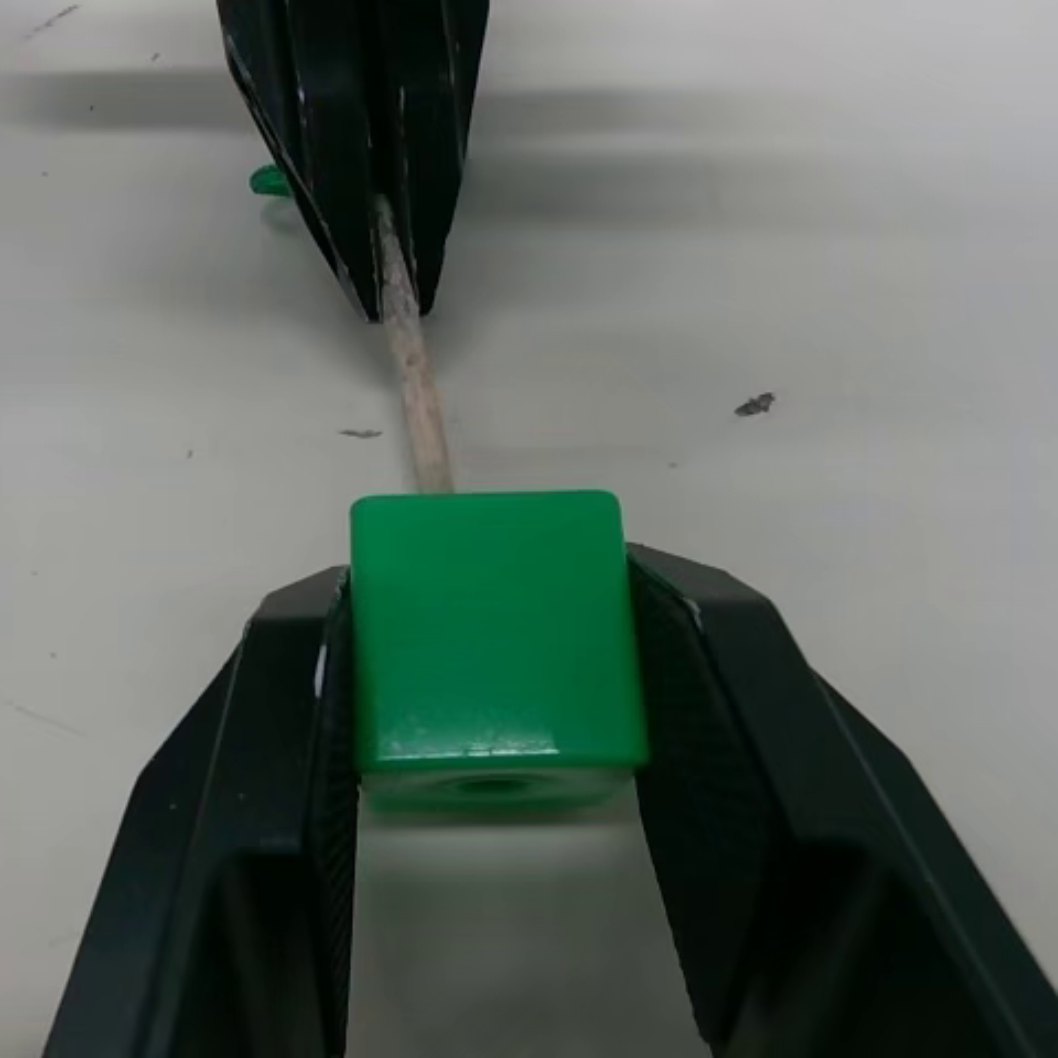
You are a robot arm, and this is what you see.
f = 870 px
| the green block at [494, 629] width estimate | 27 mm |
